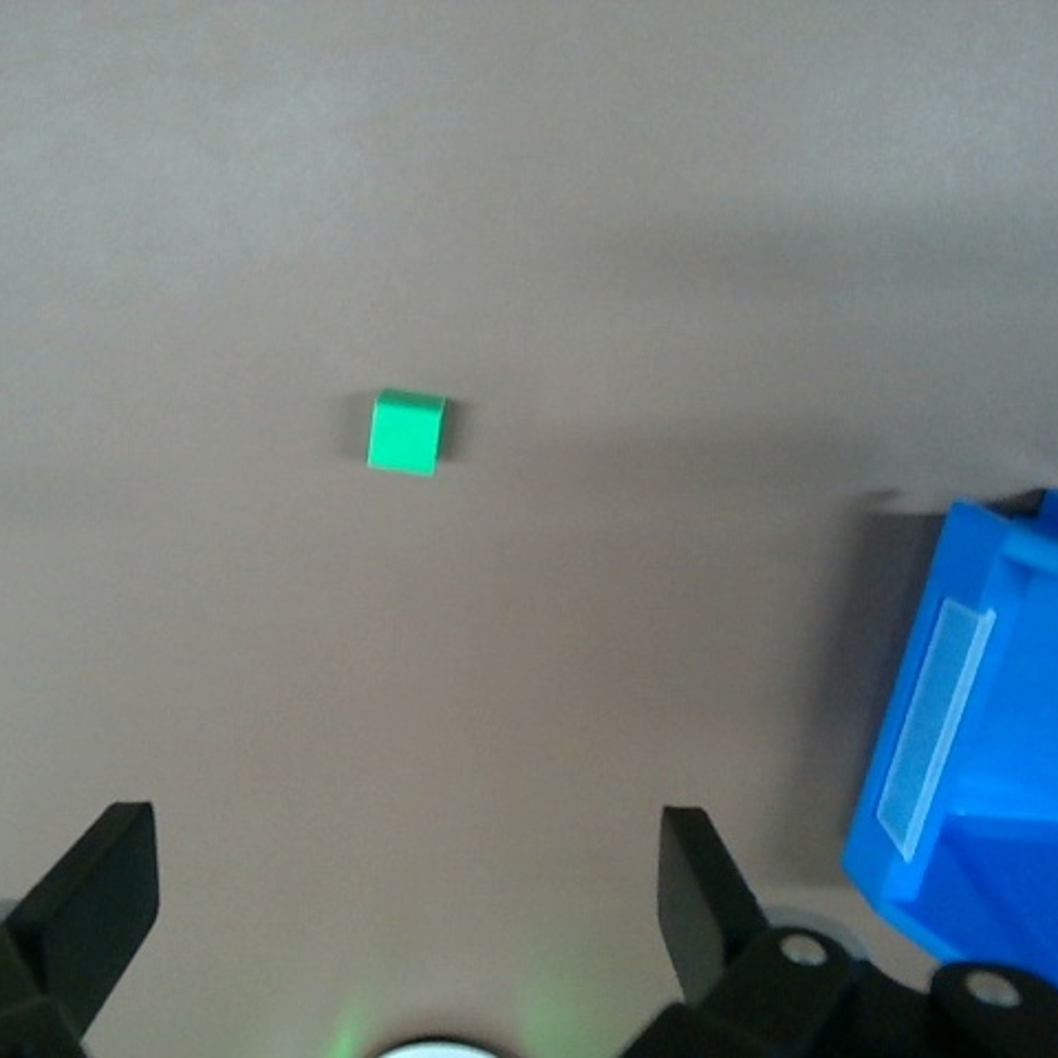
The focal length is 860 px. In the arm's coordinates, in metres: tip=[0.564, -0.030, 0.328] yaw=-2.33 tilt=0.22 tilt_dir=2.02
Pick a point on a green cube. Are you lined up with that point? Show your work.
Green cube: pixel (406, 433)
Going straight down, the gripper lands at: (488, 478)
Offset right in the picture: about -0.040 m
Offset up in the picture: about 0.032 m
Picture right, in the arm's axes = (cos(yaw), sin(yaw)) = (cos(-2.33), sin(-2.33)) = (-0.688, -0.725)
Picture up, in the arm's axes = (-sin(yaw), cos(yaw)) = (0.725, -0.688)
Move = offset right * picture right + offset up * picture up = -0.040 * (-0.688, -0.725) + 0.032 * (0.725, -0.688) = (0.051, 0.007) m
New position = tip + move = (0.564, -0.030) + (0.051, 0.007) = (0.615, -0.023) m
Distance to move = sqrt(0.051^2 + 0.007^2) = 0.051 m
Lined up (within 0.02 m)? 0.051 >= 0.02, so no
